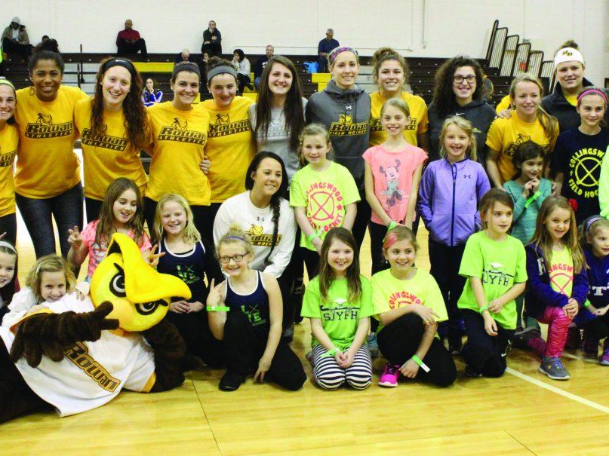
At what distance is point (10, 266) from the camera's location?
3.59 m

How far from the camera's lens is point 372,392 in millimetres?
3636

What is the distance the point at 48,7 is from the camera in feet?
49.8

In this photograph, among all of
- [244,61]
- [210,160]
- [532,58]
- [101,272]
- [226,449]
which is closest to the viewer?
[226,449]

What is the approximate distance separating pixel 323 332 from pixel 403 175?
103cm

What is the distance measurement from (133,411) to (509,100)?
9.47 ft

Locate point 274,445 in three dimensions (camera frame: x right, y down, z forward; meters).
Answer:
(-0.12, 0.87, 2.99)

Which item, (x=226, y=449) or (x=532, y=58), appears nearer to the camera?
(x=226, y=449)

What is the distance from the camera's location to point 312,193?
4082 mm

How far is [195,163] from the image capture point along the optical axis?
13.9 feet

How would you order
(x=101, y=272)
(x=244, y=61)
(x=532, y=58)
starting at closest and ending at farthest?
(x=101, y=272) < (x=244, y=61) < (x=532, y=58)

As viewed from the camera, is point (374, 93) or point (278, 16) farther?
point (278, 16)

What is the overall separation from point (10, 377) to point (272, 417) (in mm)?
1141

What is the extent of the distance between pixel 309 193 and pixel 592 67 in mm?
16072

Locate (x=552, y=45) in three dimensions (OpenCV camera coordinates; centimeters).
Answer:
(586, -433, 1771)

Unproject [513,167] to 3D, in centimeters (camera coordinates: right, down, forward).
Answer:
(124, -36, 442)

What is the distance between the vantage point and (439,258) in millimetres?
4204

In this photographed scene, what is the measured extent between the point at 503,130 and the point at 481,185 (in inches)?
15.8

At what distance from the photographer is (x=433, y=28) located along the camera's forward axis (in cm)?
1697

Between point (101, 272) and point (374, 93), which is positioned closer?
point (101, 272)

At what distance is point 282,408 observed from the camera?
11.2ft

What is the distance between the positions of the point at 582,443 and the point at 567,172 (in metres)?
1.76

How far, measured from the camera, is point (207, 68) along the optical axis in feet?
44.8
